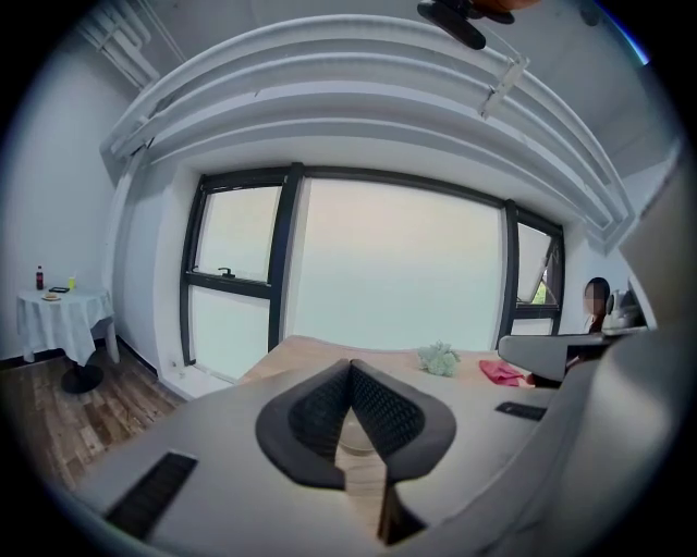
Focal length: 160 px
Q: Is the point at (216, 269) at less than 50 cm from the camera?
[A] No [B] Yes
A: A
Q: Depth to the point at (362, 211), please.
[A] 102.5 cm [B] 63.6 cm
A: A
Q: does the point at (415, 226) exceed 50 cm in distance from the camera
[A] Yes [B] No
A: A
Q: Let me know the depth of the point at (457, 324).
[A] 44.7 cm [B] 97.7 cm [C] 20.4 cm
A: B
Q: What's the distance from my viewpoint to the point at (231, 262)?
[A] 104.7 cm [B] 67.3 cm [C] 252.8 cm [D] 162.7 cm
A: A
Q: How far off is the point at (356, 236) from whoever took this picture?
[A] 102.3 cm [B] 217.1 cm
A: A
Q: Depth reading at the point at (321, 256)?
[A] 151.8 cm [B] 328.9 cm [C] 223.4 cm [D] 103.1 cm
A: D
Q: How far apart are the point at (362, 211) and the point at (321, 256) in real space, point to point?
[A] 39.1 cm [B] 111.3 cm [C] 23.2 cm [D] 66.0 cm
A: A
